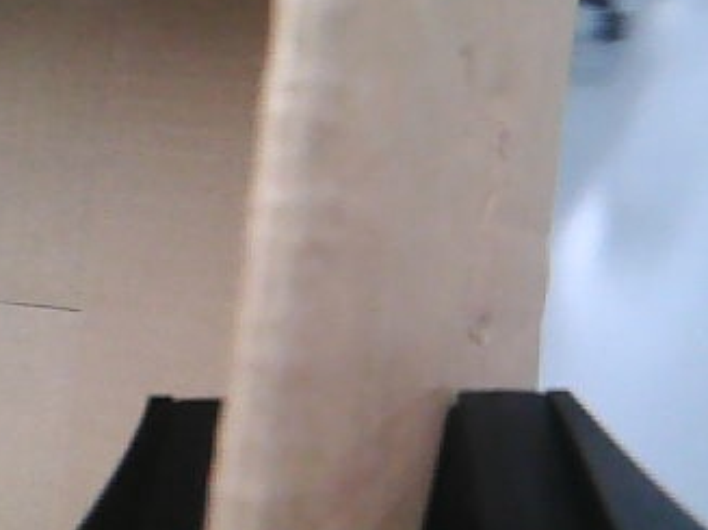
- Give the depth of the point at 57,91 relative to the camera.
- About 35.5 cm
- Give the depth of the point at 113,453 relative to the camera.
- About 34.0 cm
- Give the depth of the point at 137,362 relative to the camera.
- About 34.5 cm
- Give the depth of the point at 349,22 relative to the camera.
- About 8.4 cm
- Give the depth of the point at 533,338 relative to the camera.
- About 20.9 cm
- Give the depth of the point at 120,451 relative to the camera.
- About 33.8 cm
